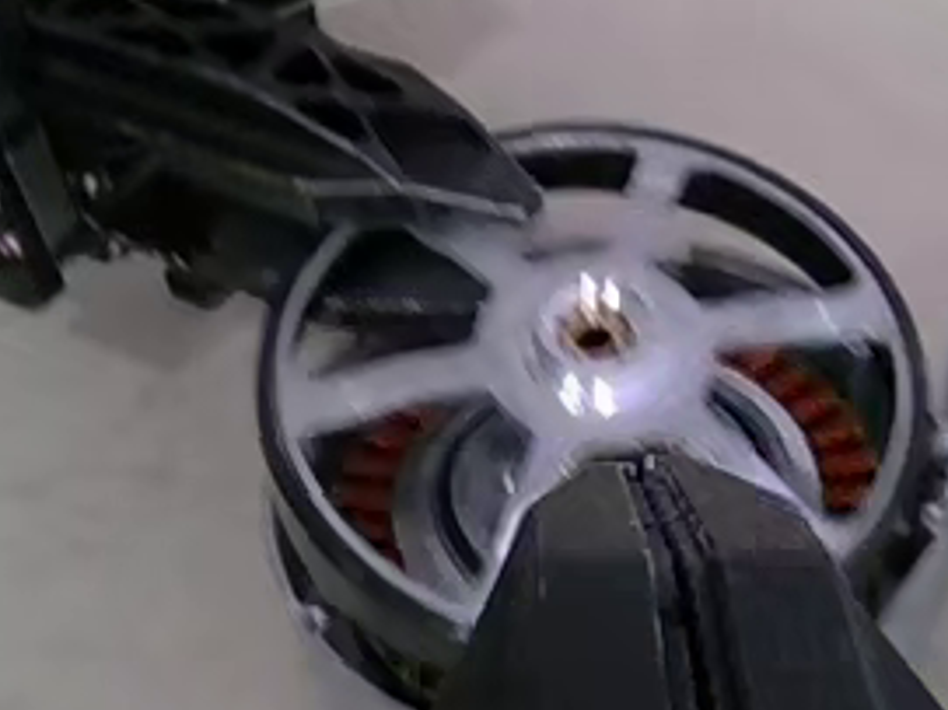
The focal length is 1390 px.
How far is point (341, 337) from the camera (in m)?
0.187
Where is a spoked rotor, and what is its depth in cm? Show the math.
Location: (683, 302)
Opposite edges: (270, 463), (908, 316)
Size in pixels = sqrt((908 - 270)^2 + (463 - 316)^2) = 655 px
True size: about 8.5 cm
Depth = focal length * true size / size in pixels = 1390 * 8.5 / 655 = 18.0 cm
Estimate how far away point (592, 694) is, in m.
0.068
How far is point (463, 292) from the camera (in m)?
0.181
